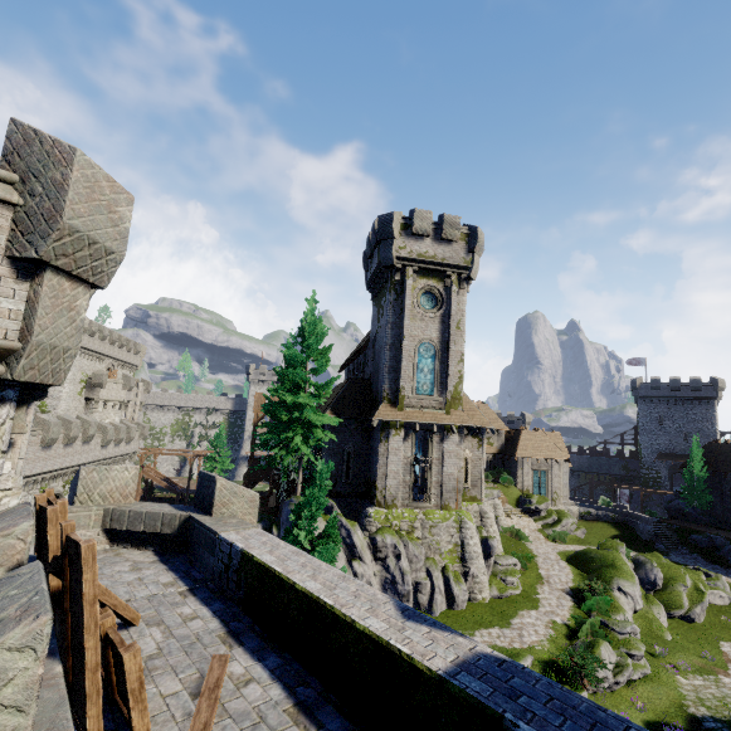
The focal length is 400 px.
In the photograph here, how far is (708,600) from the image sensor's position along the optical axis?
98.0 ft

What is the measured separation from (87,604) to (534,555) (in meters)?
35.3

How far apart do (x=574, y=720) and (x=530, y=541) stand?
37.4 metres

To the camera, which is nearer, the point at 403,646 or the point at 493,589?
the point at 403,646

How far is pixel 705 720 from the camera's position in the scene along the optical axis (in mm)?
18416

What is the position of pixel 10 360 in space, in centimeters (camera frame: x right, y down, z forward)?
(-513, -8, 601)

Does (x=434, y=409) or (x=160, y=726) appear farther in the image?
(x=434, y=409)

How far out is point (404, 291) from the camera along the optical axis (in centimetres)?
2807

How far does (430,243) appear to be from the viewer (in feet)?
93.4

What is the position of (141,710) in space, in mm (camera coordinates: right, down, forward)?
(-2396, 3705, 4467)

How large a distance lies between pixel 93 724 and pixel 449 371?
25.2 metres

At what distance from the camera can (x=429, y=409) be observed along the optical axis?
27386 mm

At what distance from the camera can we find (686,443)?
59.9 metres

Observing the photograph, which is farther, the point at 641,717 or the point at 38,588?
the point at 641,717

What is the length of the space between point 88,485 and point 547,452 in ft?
158

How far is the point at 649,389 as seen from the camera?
207ft

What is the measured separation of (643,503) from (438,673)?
240 feet

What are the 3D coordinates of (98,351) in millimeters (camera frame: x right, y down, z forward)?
(-34520, -1848, 53467)

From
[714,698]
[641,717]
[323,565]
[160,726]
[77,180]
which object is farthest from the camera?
[714,698]

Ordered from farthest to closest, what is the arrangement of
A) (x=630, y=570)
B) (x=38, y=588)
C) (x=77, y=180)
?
(x=630, y=570), (x=77, y=180), (x=38, y=588)

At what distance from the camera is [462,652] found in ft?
15.6

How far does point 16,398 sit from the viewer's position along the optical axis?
21.4ft

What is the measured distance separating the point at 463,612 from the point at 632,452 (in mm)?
57745
